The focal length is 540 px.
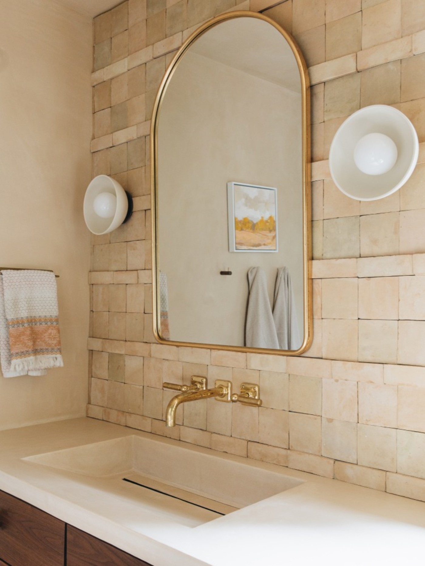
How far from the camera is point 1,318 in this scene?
1.92 metres

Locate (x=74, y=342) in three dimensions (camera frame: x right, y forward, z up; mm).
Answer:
(-560, 2186, -242)

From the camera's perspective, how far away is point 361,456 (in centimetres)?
140

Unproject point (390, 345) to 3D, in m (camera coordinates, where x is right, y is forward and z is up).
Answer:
(0.45, 1.36, -0.16)

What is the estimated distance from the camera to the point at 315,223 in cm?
152

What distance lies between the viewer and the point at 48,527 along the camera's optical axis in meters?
1.34

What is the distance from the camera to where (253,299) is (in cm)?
162

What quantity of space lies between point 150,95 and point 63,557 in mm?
1538

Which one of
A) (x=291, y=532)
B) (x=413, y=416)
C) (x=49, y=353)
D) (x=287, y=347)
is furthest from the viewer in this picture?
(x=49, y=353)

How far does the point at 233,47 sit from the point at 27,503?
1455 millimetres

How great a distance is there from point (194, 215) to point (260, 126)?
370mm

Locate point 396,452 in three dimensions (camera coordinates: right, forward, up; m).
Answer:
(0.46, 1.34, -0.42)

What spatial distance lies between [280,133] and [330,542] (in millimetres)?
1071

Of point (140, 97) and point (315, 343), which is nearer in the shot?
point (315, 343)

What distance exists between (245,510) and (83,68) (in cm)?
184

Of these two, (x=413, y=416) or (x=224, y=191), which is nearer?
(x=413, y=416)

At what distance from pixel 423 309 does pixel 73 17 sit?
1.81 m

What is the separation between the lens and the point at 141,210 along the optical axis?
2014mm

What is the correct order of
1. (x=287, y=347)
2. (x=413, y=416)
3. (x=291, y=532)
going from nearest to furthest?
(x=291, y=532) < (x=413, y=416) < (x=287, y=347)

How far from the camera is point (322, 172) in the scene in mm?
1500

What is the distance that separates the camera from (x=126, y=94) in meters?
2.10

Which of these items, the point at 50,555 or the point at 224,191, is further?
the point at 224,191

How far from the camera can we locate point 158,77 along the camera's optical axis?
6.48 ft
